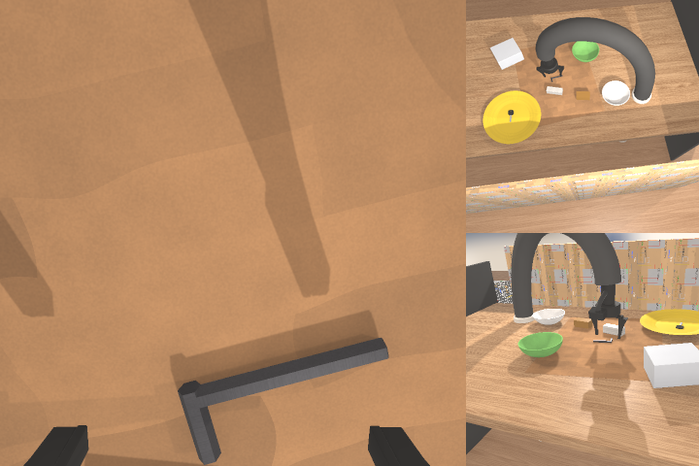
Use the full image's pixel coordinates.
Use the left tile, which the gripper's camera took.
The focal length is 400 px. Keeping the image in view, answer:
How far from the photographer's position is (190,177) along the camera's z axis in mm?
106

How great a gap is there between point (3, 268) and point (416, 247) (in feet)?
0.375

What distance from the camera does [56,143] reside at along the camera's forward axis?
0.102m

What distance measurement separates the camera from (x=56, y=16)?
96 millimetres

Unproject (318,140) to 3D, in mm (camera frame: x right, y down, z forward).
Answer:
(23, -25, 105)

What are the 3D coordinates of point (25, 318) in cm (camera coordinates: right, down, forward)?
(-5.7, 2.3, 11.1)

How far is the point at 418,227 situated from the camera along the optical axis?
4.37 inches

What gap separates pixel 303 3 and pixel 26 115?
0.074 meters

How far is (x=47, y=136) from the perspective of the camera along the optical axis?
0.334 feet

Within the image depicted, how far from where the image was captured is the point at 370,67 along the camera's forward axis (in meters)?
0.102

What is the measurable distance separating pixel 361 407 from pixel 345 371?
1.4 cm

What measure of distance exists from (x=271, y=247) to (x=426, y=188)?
0.046 m

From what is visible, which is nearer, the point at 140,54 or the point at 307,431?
the point at 140,54

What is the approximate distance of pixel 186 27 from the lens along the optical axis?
3.86 inches

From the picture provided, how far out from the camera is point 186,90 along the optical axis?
10.1cm

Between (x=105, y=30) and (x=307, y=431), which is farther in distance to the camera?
(x=307, y=431)
